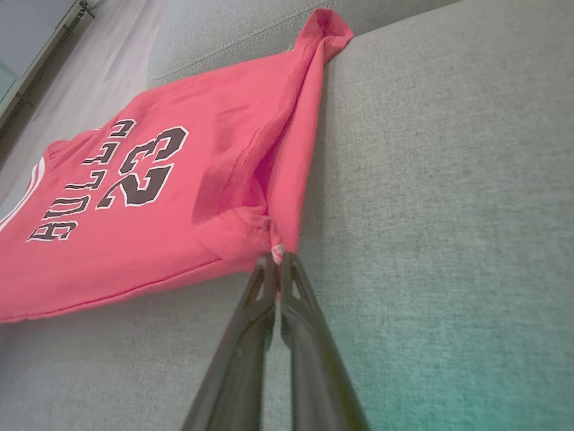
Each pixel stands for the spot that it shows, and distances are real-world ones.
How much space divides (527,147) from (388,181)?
0.059 m

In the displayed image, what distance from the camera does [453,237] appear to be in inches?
4.95

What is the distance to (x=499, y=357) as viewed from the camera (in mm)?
100

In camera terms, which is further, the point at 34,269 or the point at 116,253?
the point at 34,269

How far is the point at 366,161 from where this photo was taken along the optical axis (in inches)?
6.48

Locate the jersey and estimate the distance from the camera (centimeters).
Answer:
(131, 227), 20.3 centimeters

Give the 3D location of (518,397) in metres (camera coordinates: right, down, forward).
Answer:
(0.077, 0.060, 0.093)

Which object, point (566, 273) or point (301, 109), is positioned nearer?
point (566, 273)

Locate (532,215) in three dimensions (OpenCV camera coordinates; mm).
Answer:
(97, 0, 118)

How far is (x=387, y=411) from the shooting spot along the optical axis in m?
0.105

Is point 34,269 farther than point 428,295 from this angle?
Yes

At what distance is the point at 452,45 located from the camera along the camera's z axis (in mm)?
192

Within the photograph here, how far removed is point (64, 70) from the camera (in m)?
2.100

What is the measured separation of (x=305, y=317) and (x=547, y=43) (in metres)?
0.198

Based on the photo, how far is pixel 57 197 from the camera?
29.5cm

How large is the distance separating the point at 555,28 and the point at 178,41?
1.486 feet

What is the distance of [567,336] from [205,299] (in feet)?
0.507

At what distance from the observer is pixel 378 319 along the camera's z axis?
12.1cm
